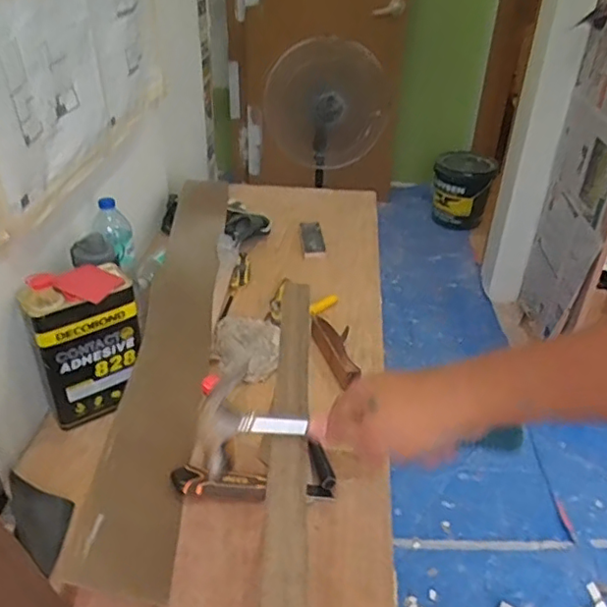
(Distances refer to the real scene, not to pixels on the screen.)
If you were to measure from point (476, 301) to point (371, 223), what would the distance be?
0.844m

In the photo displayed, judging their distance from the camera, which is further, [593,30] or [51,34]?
[593,30]

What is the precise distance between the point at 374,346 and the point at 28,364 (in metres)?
0.625

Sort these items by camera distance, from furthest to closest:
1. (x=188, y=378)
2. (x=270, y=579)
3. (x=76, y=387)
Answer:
(x=188, y=378), (x=76, y=387), (x=270, y=579)

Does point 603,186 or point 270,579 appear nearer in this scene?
point 270,579

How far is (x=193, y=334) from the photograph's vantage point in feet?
3.866

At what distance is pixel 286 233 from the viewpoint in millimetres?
1557

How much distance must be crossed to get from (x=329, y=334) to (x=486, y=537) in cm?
75.7

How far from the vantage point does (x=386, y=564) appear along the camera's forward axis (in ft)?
2.669

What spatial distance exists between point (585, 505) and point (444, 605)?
0.480m

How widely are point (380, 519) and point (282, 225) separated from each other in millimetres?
902

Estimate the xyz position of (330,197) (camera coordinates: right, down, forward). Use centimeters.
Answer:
(7.9, -30.7, 174.2)

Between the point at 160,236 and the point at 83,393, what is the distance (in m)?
0.661

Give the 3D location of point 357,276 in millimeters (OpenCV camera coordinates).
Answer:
(126, -64, 1409)

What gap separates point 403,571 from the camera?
144.0cm

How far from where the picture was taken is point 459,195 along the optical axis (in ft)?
8.642

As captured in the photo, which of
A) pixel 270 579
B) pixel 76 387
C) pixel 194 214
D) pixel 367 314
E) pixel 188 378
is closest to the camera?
pixel 270 579

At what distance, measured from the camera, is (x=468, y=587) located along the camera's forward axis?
1405 millimetres

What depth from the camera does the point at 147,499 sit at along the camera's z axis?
2.758 feet

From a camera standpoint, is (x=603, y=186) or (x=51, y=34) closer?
(x=51, y=34)

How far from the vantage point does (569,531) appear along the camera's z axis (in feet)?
4.978

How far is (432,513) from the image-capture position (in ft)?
5.080

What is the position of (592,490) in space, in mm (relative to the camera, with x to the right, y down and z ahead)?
(754, 488, 1561)
